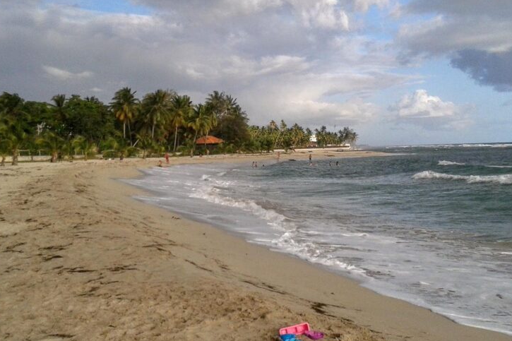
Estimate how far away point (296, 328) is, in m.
4.230
